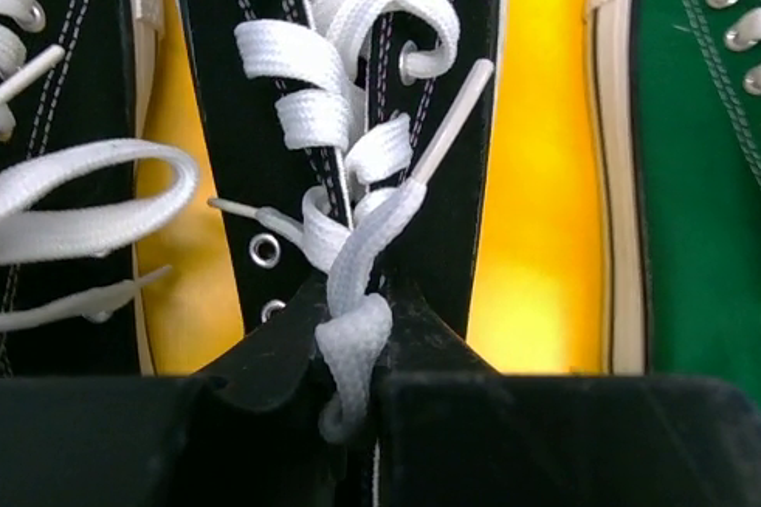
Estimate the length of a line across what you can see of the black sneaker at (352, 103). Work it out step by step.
True size ≈ 6.1 cm
Edge pixels: (199, 103), (493, 103)
Size in pixels = 493 − 199 = 294 px
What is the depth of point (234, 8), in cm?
11.4
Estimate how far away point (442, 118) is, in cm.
12.1
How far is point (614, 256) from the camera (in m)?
0.214
